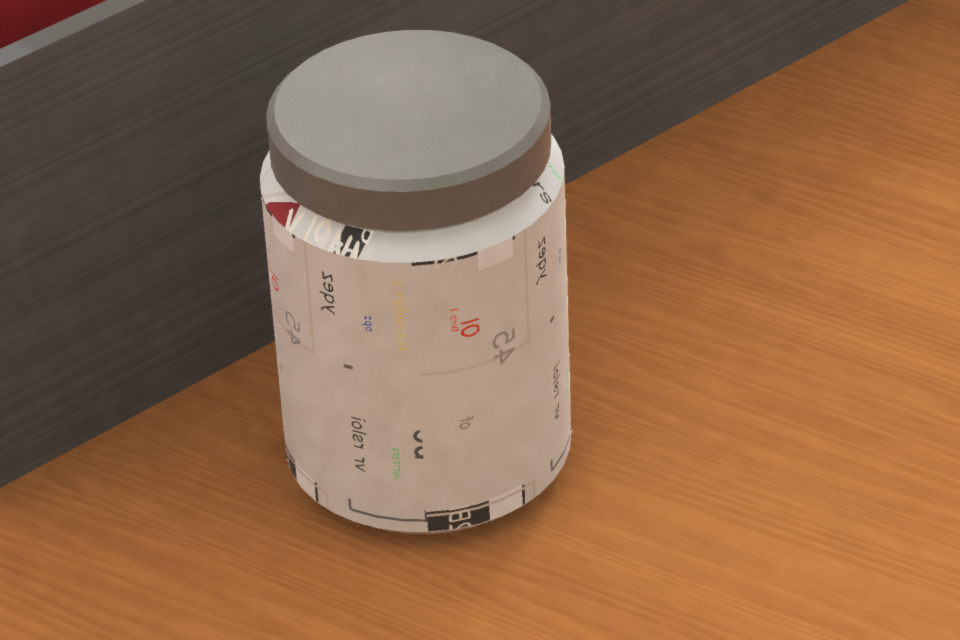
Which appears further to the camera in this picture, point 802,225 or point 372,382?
point 802,225

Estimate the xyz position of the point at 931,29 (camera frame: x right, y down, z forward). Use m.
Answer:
(0.136, -0.088, 0.990)

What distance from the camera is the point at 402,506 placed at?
0.803 meters

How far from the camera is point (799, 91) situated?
38.03 inches

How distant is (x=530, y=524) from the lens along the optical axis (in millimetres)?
818

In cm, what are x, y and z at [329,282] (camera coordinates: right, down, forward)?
(-3.5, -0.9, 76.7)

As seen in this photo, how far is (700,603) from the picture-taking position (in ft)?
2.600

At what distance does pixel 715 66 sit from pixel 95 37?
23.2 centimetres

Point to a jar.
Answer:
(418, 280)

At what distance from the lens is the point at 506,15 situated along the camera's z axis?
883 mm

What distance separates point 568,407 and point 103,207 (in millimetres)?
127

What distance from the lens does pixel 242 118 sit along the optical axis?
834 millimetres

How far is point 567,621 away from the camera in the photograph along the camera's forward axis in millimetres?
789

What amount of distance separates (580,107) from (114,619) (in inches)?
8.55

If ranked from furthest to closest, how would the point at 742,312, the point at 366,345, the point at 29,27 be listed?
the point at 742,312 > the point at 29,27 > the point at 366,345

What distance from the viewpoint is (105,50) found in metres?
0.792

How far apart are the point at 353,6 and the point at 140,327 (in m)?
0.099

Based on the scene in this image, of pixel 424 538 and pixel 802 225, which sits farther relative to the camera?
pixel 802 225
